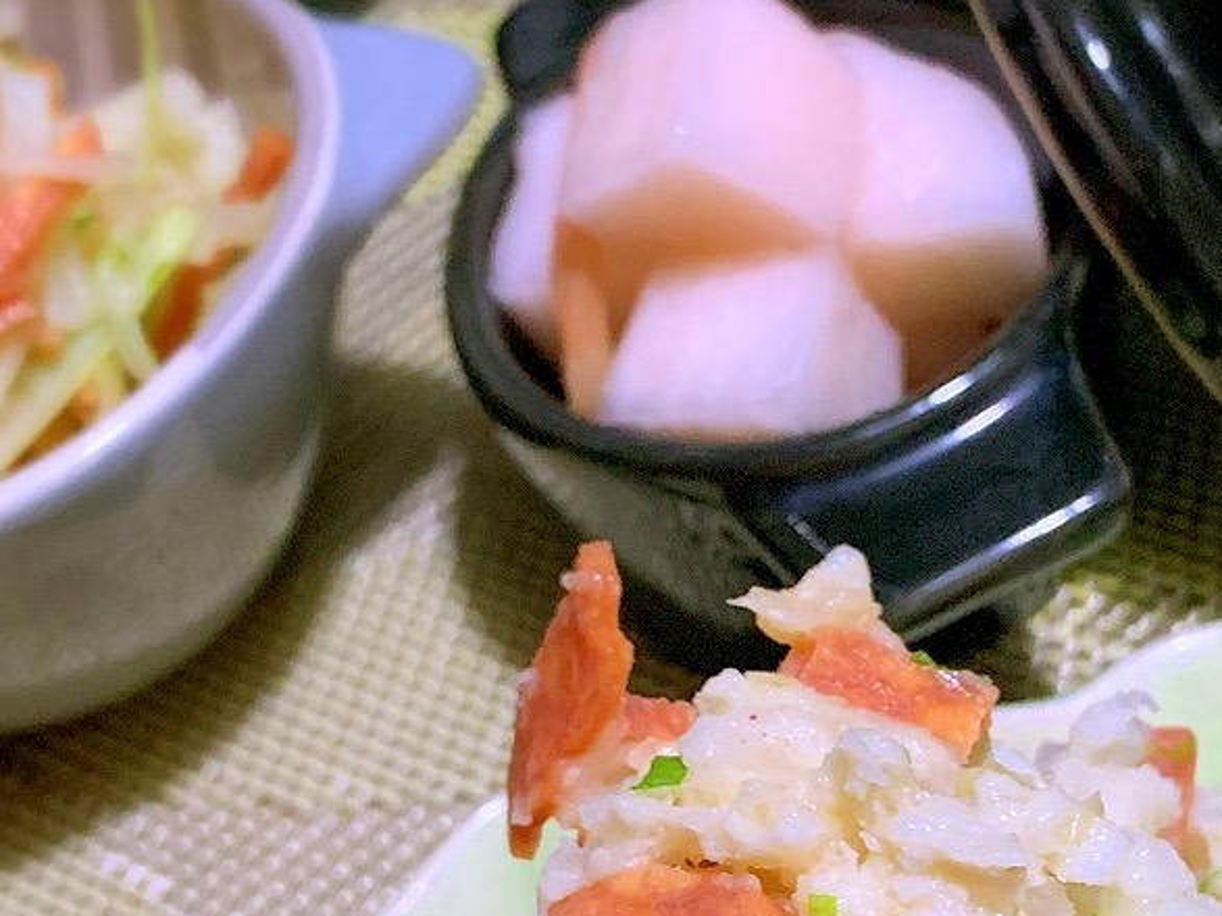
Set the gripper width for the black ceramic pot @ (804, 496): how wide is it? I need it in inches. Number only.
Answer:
3.5
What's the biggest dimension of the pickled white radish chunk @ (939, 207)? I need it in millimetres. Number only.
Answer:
38
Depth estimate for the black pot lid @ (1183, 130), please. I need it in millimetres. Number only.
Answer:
339
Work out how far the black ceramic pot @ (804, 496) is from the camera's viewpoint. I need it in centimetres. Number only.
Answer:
34.3
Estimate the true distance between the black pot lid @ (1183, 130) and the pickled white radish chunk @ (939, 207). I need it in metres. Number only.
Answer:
0.034
